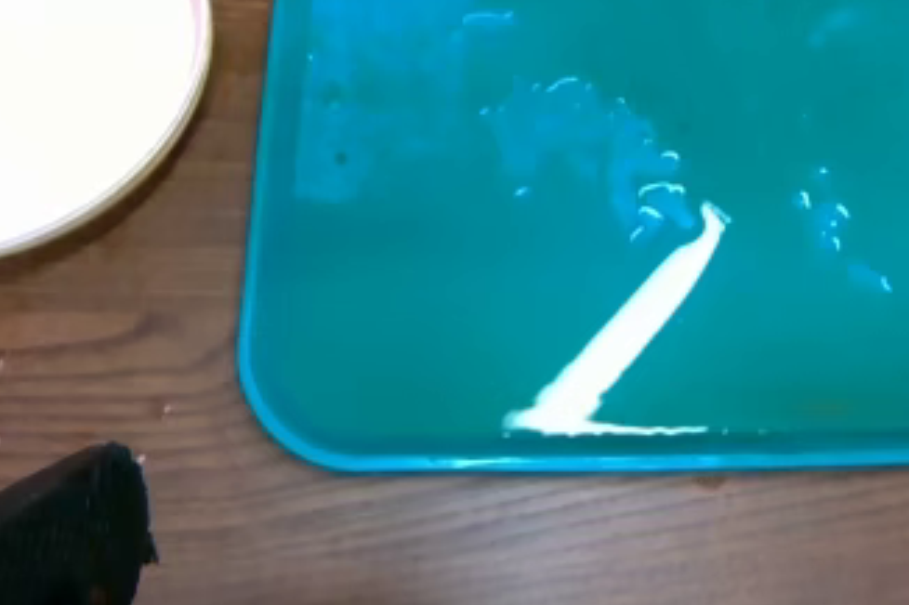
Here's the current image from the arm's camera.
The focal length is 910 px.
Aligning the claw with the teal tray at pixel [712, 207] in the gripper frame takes 56 millimeters to the right and 117 millimeters down.
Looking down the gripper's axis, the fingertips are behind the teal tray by 281 millimeters.
